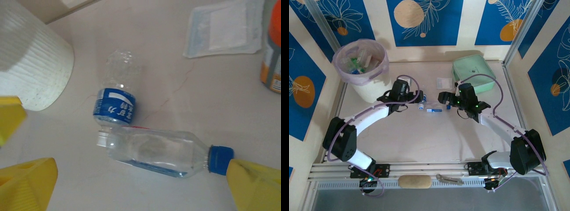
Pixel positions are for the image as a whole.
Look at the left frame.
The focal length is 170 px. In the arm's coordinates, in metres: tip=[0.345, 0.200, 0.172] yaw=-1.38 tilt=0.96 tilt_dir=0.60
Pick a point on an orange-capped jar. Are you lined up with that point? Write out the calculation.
Orange-capped jar: pixel (272, 48)
Spot straight below the gripper: (195, 171)
Offset right in the image ≈ 0.088 m
Offset up in the image ≈ 0.098 m
Image right, in the arm's axes = (cos(yaw), sin(yaw)) = (cos(-1.38), sin(-1.38)) = (0.190, -0.982)
Image up, in the arm's axes = (-sin(yaw), cos(yaw)) = (0.982, 0.190)
Move = offset right · image right + offset up · image up = 0.088 · (0.190, -0.982) + 0.098 · (0.982, 0.190) = (0.113, -0.068) m
Goal = tip + move = (0.345, 0.200) + (0.113, -0.068) = (0.458, 0.132) m
Distance to move = √(0.113² + (-0.068)²) = 0.132 m
Lined up (within 0.02 m)? 0.132 ≥ 0.02, so no
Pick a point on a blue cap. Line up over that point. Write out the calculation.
Blue cap: pixel (220, 159)
Spot straight below the gripper: (195, 171)
Offset right in the image ≈ 0.029 m
Offset up in the image ≈ 0.011 m
Image right, in the arm's axes = (cos(yaw), sin(yaw)) = (cos(-1.38), sin(-1.38)) = (0.190, -0.982)
Image up, in the arm's axes = (-sin(yaw), cos(yaw)) = (0.982, 0.190)
Move = offset right · image right + offset up · image up = 0.029 · (0.190, -0.982) + 0.011 · (0.982, 0.190) = (0.016, -0.026) m
Goal = tip + move = (0.345, 0.200) + (0.016, -0.026) = (0.361, 0.174) m
Distance to move = √(0.016² + (-0.026)²) = 0.031 m
Lined up before moving (within 0.02 m)? 0.031 ≥ 0.02, so no
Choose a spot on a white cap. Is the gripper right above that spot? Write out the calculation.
White cap: pixel (102, 139)
Spot straight below the gripper: (195, 171)
Offset right in the image ≈ -0.133 m
Offset up in the image ≈ 0.046 m
Image right, in the arm's axes = (cos(yaw), sin(yaw)) = (cos(-1.38), sin(-1.38)) = (0.190, -0.982)
Image up, in the arm's axes = (-sin(yaw), cos(yaw)) = (0.982, 0.190)
Move = offset right · image right + offset up · image up = -0.133 · (0.190, -0.982) + 0.046 · (0.982, 0.190) = (0.020, 0.139) m
Goal = tip + move = (0.345, 0.200) + (0.020, 0.139) = (0.365, 0.339) m
Distance to move = √(0.020² + 0.139²) = 0.140 m
Lined up (within 0.02 m)? 0.140 ≥ 0.02, so no
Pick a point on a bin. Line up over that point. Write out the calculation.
Bin: pixel (30, 66)
Spot straight below the gripper: (195, 171)
Offset right in the image ≈ -0.302 m
Offset up in the image ≈ 0.205 m
Image right, in the arm's axes = (cos(yaw), sin(yaw)) = (cos(-1.38), sin(-1.38)) = (0.190, -0.982)
Image up, in the arm's axes = (-sin(yaw), cos(yaw)) = (0.982, 0.190)
Move = offset right · image right + offset up · image up = -0.302 · (0.190, -0.982) + 0.205 · (0.982, 0.190) = (0.144, 0.336) m
Goal = tip + move = (0.345, 0.200) + (0.144, 0.336) = (0.489, 0.536) m
Distance to move = √(0.144² + 0.336²) = 0.366 m
Lined up before moving (within 0.02 m)? 0.366 ≥ 0.02, so no
